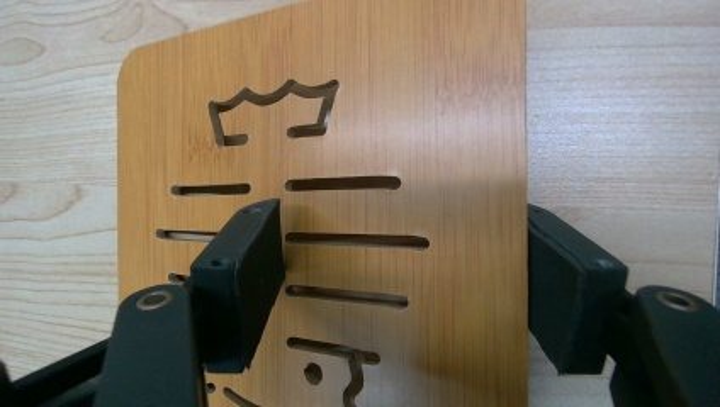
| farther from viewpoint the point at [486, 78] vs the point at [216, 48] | The point at [216, 48] |
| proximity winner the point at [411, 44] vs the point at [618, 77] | The point at [411, 44] |
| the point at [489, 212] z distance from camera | 7.8 cm |
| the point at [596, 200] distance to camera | 10.6 cm |
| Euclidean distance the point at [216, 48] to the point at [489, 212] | 8.7 cm |
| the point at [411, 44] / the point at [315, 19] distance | 2.7 cm |
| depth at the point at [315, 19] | 9.3 cm |
